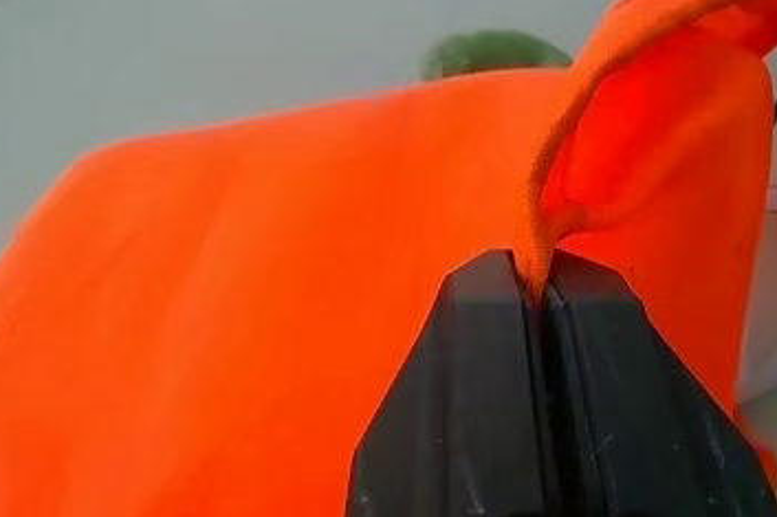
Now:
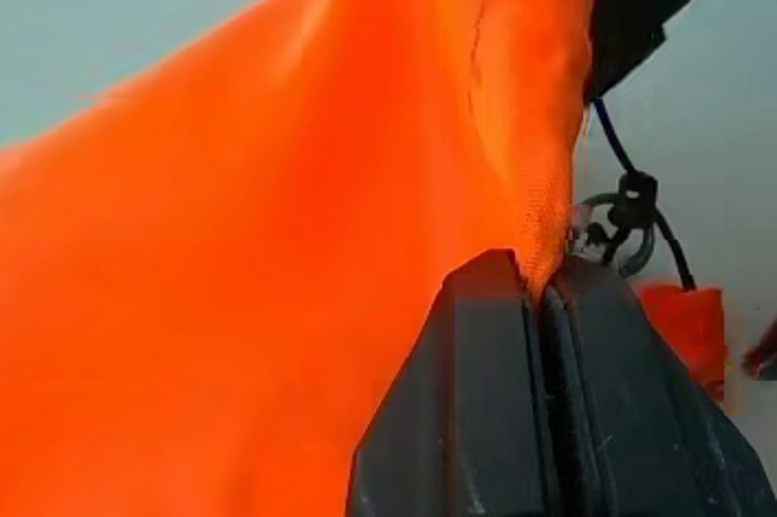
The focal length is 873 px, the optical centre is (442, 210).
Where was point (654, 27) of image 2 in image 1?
moved
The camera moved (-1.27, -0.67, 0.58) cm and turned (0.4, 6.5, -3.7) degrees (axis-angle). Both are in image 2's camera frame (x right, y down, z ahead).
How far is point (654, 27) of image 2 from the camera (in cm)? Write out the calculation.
Match in image 1: it moved, so can't triangulate
Depth by eye: about 19.4 cm
